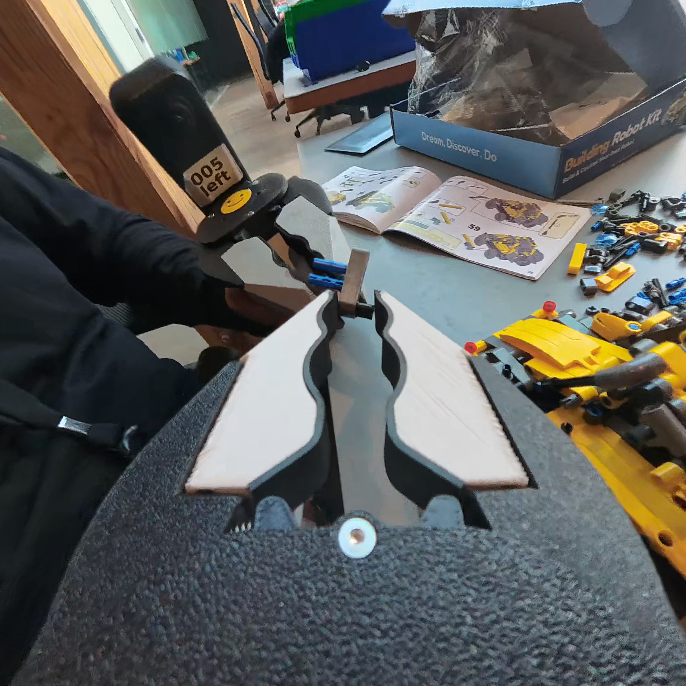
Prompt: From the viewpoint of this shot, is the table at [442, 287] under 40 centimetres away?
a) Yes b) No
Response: a) Yes

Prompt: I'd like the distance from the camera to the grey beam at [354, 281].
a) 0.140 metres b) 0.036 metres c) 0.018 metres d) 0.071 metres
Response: a) 0.140 metres

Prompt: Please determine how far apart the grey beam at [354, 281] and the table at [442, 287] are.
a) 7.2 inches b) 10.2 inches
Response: a) 7.2 inches

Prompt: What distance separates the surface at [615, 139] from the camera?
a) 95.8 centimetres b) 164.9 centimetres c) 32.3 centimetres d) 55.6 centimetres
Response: c) 32.3 centimetres

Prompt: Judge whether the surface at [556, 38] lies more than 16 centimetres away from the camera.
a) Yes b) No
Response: a) Yes

